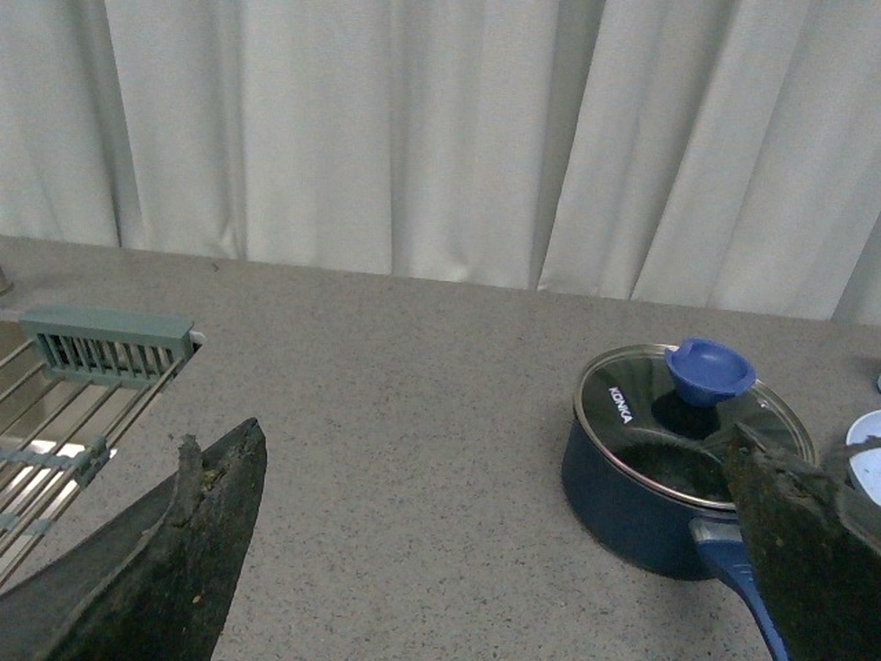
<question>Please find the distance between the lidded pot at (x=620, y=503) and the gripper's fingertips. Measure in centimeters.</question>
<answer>About 30.6 centimeters</answer>
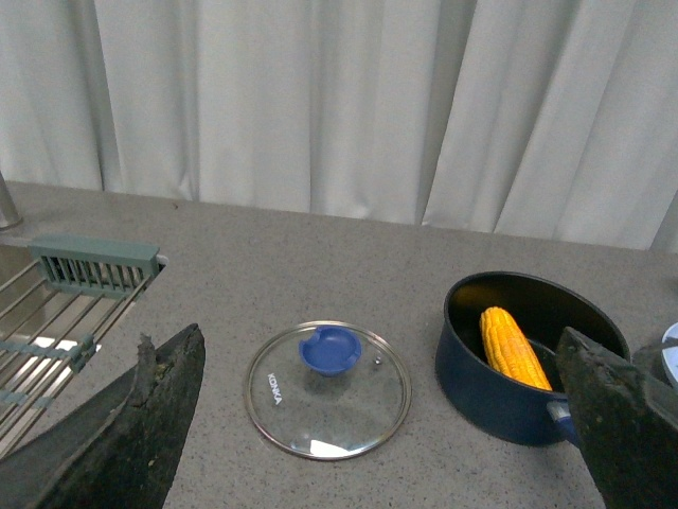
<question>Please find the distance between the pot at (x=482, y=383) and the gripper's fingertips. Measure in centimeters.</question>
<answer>About 31.1 centimeters</answer>
